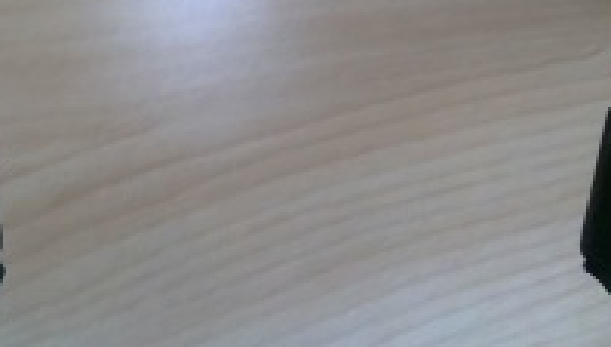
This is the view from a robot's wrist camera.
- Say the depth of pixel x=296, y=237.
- 0.173 m
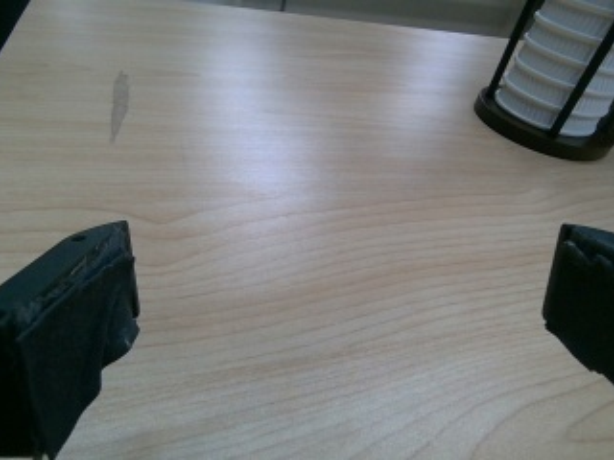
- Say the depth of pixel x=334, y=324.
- 0.155 m
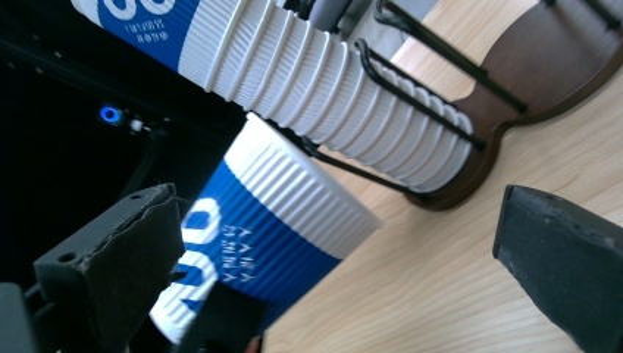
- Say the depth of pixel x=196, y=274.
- 0.125 m
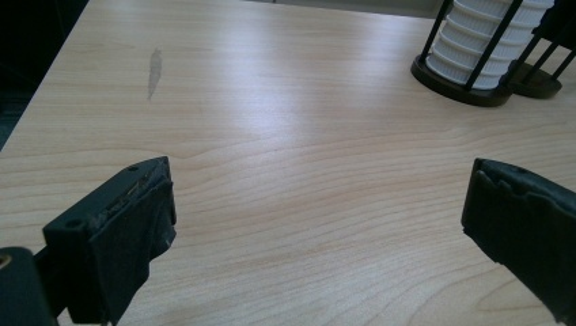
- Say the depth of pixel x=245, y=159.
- 0.183 m
